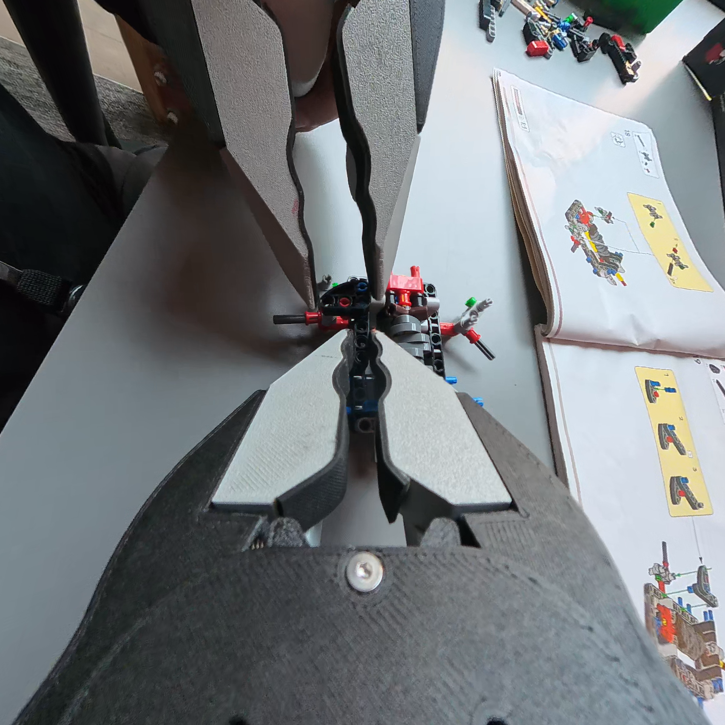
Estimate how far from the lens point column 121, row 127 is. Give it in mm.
910 mm
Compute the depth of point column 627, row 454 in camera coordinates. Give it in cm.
20.0 cm
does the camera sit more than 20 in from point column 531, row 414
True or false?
false
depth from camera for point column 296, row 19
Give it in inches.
4.5 in
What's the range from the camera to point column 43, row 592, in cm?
11.5 cm
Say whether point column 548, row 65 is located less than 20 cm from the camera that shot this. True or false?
false
